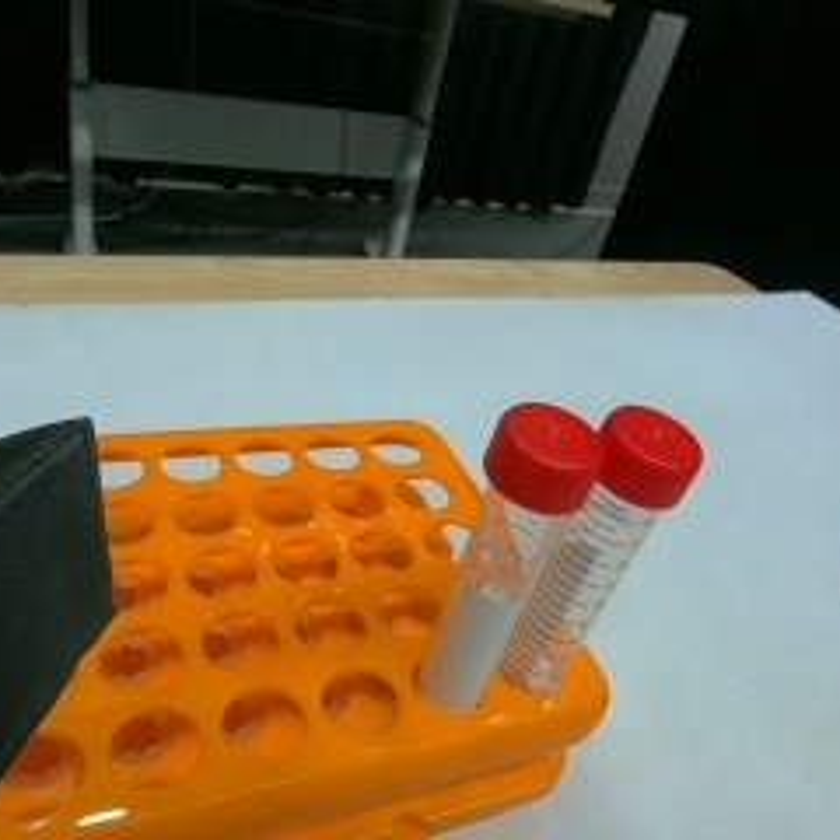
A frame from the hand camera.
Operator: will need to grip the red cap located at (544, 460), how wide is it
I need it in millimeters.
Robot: about 20 millimeters
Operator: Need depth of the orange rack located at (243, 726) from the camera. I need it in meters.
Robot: about 0.167 meters
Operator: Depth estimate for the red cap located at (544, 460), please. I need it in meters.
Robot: about 0.136 meters
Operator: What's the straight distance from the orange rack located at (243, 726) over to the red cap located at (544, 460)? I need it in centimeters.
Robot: about 9.1 centimeters
